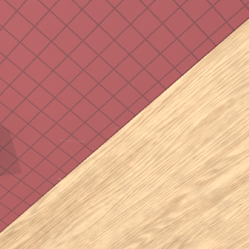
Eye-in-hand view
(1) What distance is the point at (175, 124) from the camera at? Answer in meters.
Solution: 1.26 metres.
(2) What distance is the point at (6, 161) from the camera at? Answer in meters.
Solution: 0.31 metres.
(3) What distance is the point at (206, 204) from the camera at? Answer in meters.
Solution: 1.42 metres.
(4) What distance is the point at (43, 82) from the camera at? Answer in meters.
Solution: 0.28 metres.
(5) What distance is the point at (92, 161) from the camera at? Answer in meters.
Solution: 1.30 metres.
